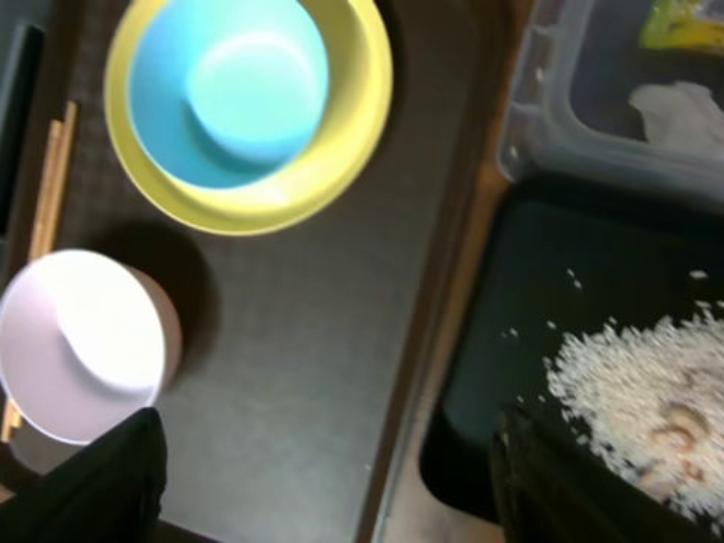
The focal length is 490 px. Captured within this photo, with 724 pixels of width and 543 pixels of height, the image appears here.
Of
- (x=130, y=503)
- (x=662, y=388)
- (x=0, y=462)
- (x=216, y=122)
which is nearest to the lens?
(x=130, y=503)

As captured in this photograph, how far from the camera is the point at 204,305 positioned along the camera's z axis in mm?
325

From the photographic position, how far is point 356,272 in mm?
313

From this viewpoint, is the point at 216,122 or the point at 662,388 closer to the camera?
the point at 662,388

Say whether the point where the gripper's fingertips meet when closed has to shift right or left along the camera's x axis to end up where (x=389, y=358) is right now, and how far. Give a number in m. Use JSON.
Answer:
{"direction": "right", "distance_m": 0.026}

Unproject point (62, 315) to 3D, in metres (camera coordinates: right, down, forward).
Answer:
(-0.207, 0.031, 0.321)

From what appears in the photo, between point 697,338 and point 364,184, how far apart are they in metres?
0.209

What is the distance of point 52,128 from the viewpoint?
0.326 meters

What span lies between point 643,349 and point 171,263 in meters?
0.297

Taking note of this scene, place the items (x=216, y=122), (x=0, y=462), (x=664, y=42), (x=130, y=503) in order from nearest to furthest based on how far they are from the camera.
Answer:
(x=130, y=503) → (x=664, y=42) → (x=216, y=122) → (x=0, y=462)

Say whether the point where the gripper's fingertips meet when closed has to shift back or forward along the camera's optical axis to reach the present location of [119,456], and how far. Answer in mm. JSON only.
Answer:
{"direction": "back", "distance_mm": 20}

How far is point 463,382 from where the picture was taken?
1.010 feet

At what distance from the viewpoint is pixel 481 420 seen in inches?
12.10

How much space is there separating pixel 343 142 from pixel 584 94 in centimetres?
14.0

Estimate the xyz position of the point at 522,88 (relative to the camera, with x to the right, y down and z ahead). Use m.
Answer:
(0.093, -0.107, 0.294)

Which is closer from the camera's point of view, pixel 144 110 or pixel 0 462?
pixel 144 110

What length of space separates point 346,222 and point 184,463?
201 mm

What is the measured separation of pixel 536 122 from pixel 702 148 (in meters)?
0.081

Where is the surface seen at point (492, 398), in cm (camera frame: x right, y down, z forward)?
(7.9, 7.8, 30.6)

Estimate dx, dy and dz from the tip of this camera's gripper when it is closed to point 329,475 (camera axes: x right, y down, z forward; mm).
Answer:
(-13, 99, 224)

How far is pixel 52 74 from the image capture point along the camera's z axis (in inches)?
12.72

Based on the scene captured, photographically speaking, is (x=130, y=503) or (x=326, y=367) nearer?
(x=130, y=503)

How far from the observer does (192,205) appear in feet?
1.025

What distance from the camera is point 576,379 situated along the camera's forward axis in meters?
0.300

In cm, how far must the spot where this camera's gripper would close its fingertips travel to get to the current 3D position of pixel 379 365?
22.1

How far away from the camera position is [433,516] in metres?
0.314

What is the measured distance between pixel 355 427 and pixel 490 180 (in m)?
0.176
